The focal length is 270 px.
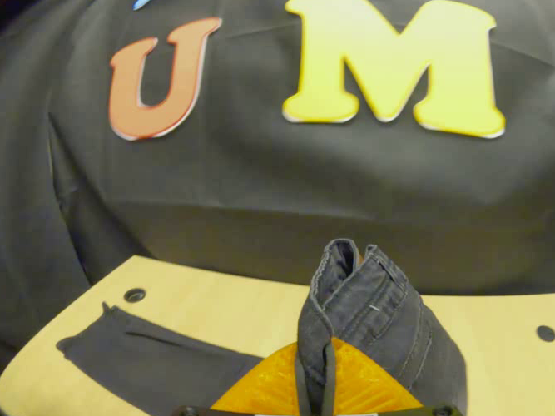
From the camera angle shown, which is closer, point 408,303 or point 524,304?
point 408,303

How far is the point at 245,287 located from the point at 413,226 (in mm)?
368

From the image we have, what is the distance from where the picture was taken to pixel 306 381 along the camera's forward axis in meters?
0.092

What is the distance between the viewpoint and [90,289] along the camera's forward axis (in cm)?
51.6

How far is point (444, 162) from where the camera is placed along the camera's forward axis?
36.4 cm

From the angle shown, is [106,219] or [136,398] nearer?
[136,398]

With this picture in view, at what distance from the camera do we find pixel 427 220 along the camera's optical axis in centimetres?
40.5

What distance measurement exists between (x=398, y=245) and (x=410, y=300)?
304mm

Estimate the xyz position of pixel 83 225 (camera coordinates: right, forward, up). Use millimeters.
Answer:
(-616, 678, -40)

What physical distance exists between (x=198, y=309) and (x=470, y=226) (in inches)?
21.41

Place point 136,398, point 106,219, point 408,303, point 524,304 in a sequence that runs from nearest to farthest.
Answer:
point 408,303, point 136,398, point 524,304, point 106,219

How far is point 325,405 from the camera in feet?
0.220

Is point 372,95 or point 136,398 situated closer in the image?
point 136,398

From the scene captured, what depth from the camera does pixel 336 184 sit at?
43.6 centimetres

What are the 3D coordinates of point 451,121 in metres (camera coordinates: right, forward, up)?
(0.269, 0.342, 0.166)

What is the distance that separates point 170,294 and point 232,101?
17.97 inches

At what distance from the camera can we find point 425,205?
39.6cm

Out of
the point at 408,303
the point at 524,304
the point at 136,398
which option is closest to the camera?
the point at 408,303

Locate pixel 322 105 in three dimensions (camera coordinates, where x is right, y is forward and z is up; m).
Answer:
(0.068, 0.407, 0.194)

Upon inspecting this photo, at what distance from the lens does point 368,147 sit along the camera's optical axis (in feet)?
1.318

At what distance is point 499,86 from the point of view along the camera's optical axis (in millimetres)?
286

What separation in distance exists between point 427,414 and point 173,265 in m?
0.677

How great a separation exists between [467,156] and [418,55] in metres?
0.210
